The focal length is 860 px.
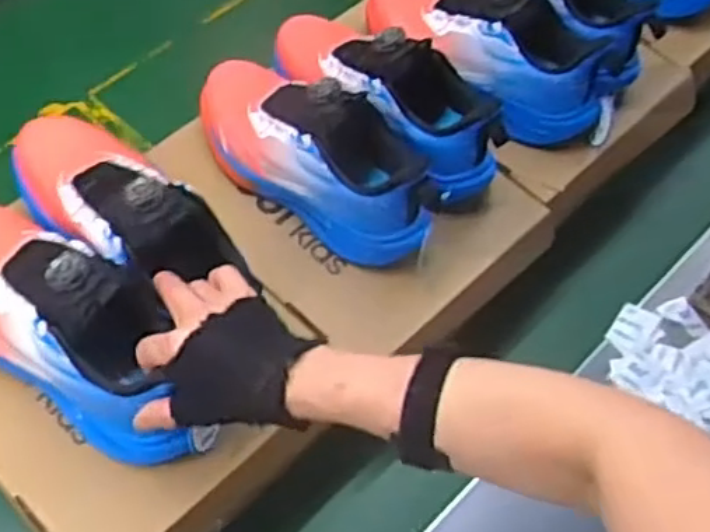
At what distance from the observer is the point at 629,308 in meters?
0.83

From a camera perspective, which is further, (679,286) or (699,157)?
(699,157)

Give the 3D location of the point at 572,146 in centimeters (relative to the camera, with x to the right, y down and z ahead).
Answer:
(21.4, -11.8, 86.1)

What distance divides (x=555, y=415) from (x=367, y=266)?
0.32 meters

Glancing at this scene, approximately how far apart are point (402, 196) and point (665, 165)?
397 mm

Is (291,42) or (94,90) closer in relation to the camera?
(291,42)

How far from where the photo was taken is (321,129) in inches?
26.93

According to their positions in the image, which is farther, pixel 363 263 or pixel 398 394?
pixel 363 263

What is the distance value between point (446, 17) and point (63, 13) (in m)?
0.51

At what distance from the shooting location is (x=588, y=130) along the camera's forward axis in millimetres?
813

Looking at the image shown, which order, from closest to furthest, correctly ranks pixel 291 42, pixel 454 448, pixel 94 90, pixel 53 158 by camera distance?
pixel 454 448
pixel 53 158
pixel 291 42
pixel 94 90

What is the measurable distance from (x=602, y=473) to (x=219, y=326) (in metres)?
0.25

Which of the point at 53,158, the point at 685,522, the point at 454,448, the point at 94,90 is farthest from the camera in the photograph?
the point at 94,90

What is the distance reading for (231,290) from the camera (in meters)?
0.57

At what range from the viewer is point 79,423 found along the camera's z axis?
24.65 inches

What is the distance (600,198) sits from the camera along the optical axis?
924 millimetres

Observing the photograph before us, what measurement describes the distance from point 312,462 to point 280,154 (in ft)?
0.85

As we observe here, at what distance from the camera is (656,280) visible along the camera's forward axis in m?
0.86

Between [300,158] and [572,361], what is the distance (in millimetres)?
345

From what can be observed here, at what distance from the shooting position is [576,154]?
847 millimetres

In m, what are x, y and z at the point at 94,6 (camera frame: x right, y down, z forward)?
(-0.323, -0.322, 1.055)

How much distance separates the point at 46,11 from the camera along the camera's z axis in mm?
1030

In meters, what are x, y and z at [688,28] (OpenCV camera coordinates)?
(0.339, -0.242, 0.892)
